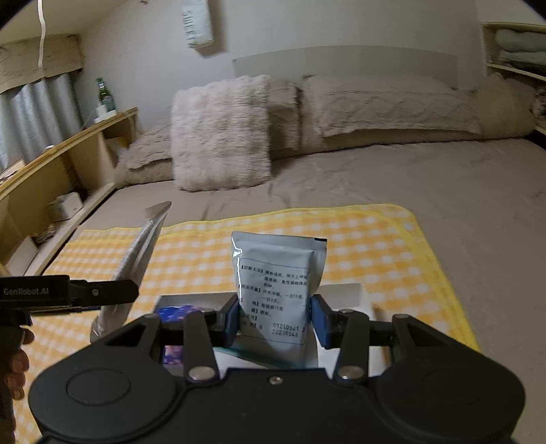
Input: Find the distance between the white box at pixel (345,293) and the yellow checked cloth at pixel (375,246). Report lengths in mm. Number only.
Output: 153
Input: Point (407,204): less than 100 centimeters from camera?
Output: yes
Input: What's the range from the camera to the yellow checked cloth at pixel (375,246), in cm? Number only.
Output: 44.9
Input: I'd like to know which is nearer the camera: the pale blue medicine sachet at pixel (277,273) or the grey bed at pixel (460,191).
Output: pale blue medicine sachet
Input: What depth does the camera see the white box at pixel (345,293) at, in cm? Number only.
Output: 34.0
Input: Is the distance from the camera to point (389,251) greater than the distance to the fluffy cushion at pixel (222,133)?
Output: no
